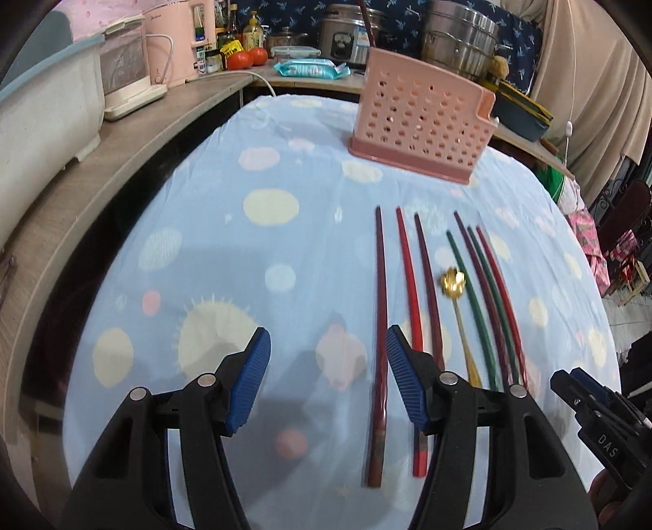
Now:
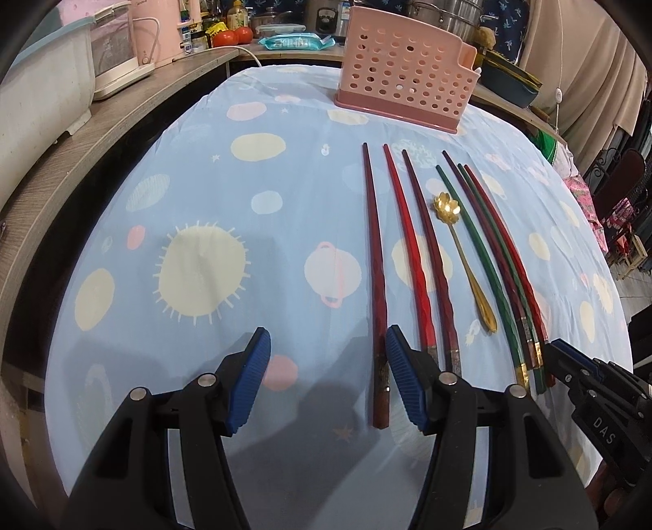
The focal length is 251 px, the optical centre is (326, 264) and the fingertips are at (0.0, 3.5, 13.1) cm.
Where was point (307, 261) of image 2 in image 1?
[318, 344]
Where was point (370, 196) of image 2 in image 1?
[380, 272]
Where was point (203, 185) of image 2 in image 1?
[217, 251]
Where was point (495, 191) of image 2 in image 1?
[502, 254]
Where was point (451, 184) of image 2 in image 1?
[459, 252]
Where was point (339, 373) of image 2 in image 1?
[341, 441]
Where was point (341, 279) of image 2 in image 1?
[348, 363]
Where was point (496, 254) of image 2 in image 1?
[495, 326]
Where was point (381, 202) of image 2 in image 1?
[390, 279]
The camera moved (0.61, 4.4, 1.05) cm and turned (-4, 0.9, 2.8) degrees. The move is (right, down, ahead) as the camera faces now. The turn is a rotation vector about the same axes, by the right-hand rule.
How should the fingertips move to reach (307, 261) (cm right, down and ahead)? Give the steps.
Same point in image 1: (318, 344)
Lens distortion: small
With the camera's turn undone = (318, 344) rotated by (4, -0.9, -2.8) degrees = (318, 326)
Shift in y = 326 - 261 = 65 px
Pixels from centre = 326 - 264 = 62 px
Depth = (focal length * move down - pixels from centre * move ahead) / shift = (251 * 4.4 - 62 * 1.05) / 65 = (1104.4 - 65.1) / 65 = 1039.3 / 65 = 16.0 cm
Right of the camera = (x - centre x) * depth / focal length = (307 - 326) * 16.0 / 251 = -1.2 cm
Down from the camera = (y - centre y) * depth / focal length = (261 - 264) * 16.0 / 251 = -0.2 cm
From the fingertips = (right, down, depth) - fingertips = (-1.2, -0.2, 16.0) - (0.0, 3.5, 13.1) = (-1.2, -3.7, 2.9) cm
Between the fingers? no
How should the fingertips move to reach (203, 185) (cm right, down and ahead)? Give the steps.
Same point in image 1: (217, 251)
Lens distortion: too large to triangulate
Estimated depth ≈ 17.9 cm
Right of the camera ≈ -10.0 cm
Down from the camera ≈ -6.4 cm
From the fingertips = (right, down, depth) - fingertips = (-10.0, -6.4, 17.9) - (0.0, 3.5, 13.1) = (-10.0, -9.9, 4.8) cm
Between the fingers? no
